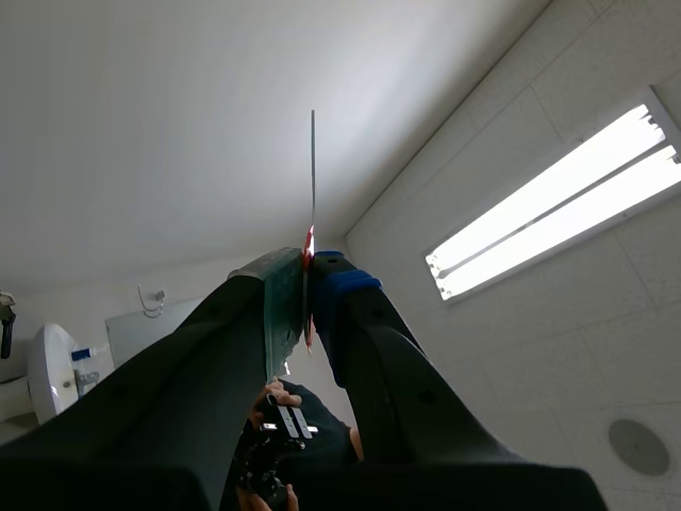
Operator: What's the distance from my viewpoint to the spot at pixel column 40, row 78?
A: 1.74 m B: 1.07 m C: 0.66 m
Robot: B
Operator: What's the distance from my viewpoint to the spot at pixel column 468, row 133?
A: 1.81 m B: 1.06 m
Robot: A
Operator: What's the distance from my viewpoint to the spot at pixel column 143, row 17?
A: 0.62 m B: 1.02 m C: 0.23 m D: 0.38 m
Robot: B
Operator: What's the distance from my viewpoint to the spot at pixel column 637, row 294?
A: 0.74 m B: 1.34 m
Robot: B
